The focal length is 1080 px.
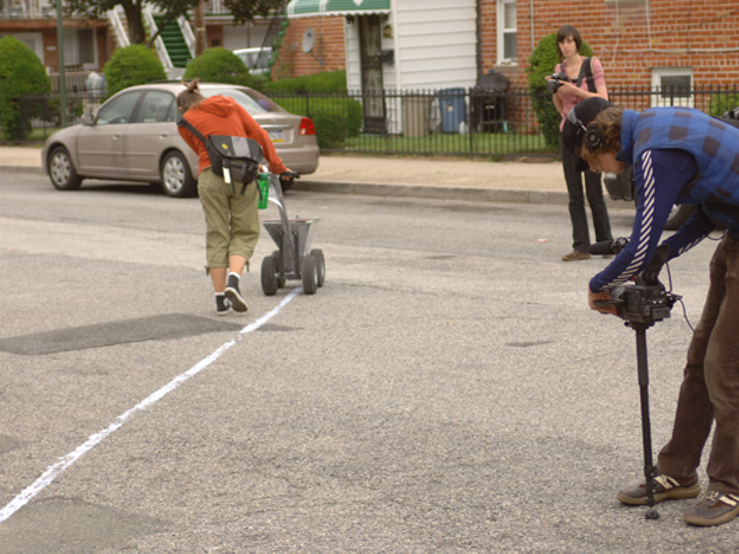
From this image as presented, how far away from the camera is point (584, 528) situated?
3.97 meters

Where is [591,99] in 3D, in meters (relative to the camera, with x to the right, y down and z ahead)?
(0.78, -0.63, 3.82)

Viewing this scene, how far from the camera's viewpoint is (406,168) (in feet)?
61.1

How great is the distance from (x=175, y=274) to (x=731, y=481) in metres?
6.56

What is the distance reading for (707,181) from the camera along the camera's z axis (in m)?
3.70

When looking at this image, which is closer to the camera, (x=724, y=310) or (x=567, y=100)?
(x=724, y=310)

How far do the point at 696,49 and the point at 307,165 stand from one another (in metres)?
8.51

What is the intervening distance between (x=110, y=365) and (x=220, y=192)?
189 cm

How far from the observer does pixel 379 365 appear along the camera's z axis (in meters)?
6.42

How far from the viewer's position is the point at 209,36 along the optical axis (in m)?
47.7

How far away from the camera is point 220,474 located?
183 inches

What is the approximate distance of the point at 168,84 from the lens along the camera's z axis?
16.8m

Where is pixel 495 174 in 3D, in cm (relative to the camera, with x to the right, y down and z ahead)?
(198, -162, 1704)

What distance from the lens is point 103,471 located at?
4.73m

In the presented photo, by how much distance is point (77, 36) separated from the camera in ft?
167

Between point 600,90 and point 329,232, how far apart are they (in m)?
4.02

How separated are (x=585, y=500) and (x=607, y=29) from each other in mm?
18573

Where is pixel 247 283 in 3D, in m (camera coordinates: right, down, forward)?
(-1.04, 0.06, 9.24)

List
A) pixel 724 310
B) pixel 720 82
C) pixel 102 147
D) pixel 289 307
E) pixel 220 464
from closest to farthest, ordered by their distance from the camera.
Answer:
pixel 724 310 < pixel 220 464 < pixel 289 307 < pixel 102 147 < pixel 720 82

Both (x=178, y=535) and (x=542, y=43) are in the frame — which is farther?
(x=542, y=43)

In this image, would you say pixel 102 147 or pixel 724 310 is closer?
pixel 724 310

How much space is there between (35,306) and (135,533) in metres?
4.84

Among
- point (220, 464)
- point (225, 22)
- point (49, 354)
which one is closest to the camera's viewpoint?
point (220, 464)
